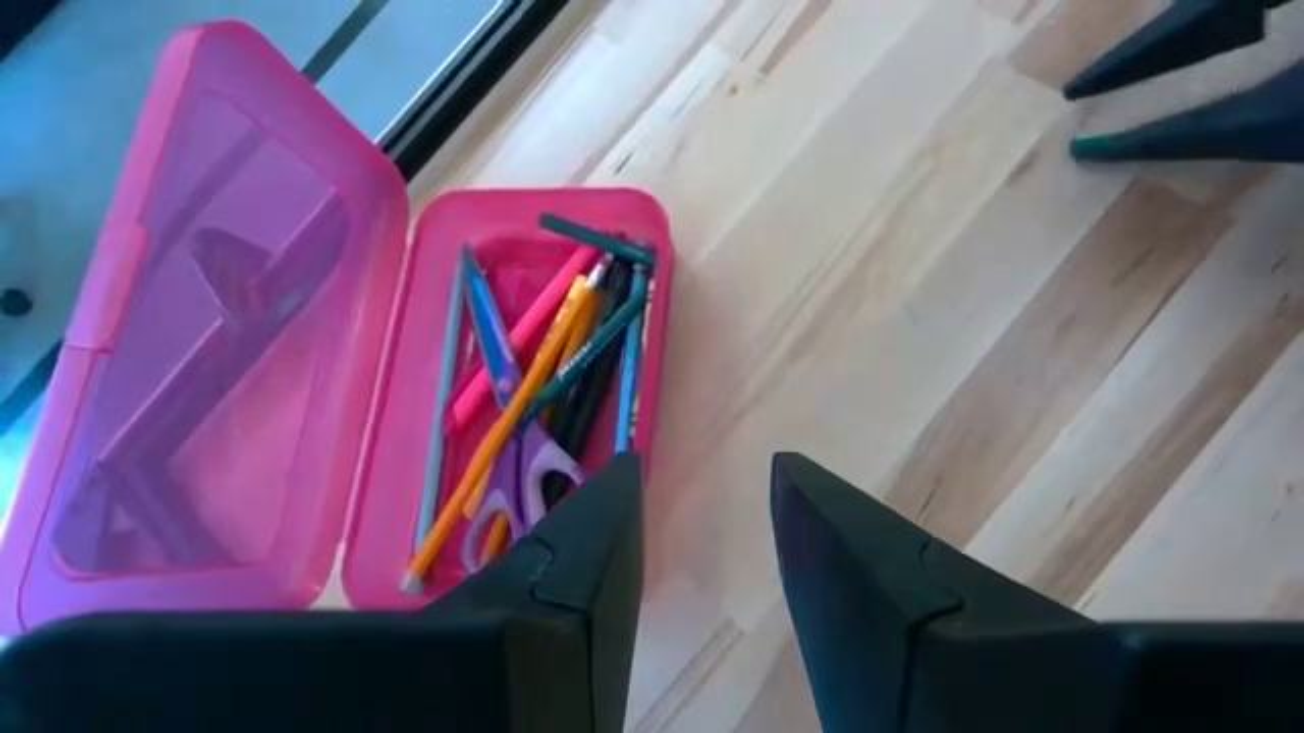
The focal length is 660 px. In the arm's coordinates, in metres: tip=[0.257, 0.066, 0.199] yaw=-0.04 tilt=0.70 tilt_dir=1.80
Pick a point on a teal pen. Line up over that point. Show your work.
Teal pen: at (567, 375)
Where the gripper would land: (781, 552)
Offset right in the picture ≈ -0.096 m
Offset up in the picture ≈ 0.084 m
Picture right, in the arm's axes = (cos(yaw), sin(yaw)) = (cos(-0.04), sin(-0.04)) = (0.999, -0.040)
Picture up, in the arm's axes = (-sin(yaw), cos(yaw)) = (0.040, 0.999)
Move = offset right × picture right + offset up × picture up = -0.096 × (0.999, -0.040) + 0.084 × (0.040, 0.999) = (-0.093, 0.088) m
Target = tip + move = (0.257, 0.066) + (-0.093, 0.088) = (0.164, 0.154) m
Length of the move = √((-0.093)² + 0.088²) = 0.128 m
Lined up to begin with (within 0.02 m)? 0.128 ≥ 0.02, so no
